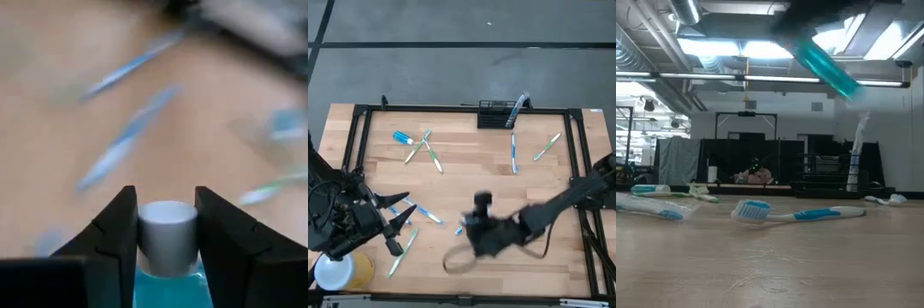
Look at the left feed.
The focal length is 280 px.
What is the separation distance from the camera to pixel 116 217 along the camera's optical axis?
7.6 centimetres

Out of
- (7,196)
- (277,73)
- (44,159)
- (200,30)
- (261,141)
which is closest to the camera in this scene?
(7,196)

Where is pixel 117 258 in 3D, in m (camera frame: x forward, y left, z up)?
(0.056, 0.007, -0.021)

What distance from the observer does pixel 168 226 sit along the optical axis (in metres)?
0.087

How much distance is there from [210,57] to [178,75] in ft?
0.369

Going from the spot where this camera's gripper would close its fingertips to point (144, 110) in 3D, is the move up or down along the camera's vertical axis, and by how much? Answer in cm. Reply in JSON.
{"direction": "up", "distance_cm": 7.7}

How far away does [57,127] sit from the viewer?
0.963 feet

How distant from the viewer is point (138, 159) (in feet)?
1.075

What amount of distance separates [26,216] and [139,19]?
370 mm

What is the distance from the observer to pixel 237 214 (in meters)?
0.081

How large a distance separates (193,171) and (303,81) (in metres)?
0.443

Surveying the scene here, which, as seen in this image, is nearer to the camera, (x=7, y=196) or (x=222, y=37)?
(x=7, y=196)

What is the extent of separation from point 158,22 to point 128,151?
0.929ft

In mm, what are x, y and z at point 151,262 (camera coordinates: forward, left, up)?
(90, 1, -35)

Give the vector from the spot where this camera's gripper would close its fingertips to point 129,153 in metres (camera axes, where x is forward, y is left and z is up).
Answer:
(0.215, 0.035, 0.018)

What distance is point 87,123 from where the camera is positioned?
12.37 inches

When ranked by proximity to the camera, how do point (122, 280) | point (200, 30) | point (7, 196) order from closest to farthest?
1. point (122, 280)
2. point (7, 196)
3. point (200, 30)

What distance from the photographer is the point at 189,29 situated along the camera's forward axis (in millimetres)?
528

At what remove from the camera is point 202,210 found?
91 millimetres

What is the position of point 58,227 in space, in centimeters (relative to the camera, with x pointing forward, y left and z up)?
(24.8, 8.7, -6.6)

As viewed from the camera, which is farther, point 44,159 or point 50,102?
point 50,102

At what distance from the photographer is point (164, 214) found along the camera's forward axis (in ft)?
0.304

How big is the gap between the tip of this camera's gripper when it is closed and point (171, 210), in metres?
0.012

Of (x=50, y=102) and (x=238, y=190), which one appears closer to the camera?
(x=50, y=102)

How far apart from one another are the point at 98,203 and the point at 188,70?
286 millimetres

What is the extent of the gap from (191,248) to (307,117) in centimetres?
61.3

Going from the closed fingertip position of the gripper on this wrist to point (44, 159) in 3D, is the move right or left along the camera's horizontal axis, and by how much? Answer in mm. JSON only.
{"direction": "left", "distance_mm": 115}
